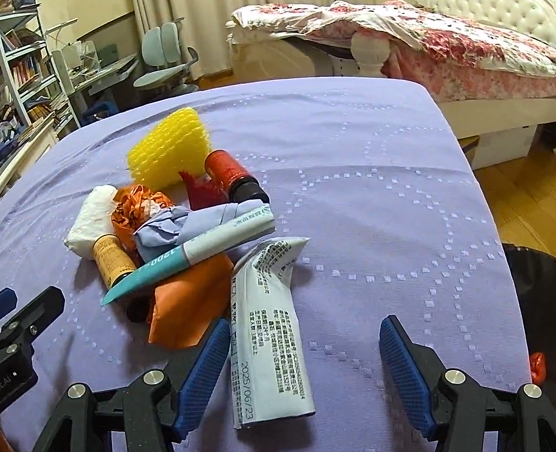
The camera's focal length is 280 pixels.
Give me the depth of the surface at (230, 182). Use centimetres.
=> ~18.4 centimetres
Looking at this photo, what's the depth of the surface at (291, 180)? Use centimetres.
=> ~20.6 centimetres
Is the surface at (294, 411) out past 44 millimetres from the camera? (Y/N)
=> Y
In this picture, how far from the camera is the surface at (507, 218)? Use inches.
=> ~33.5 inches
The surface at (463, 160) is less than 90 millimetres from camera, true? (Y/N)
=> N
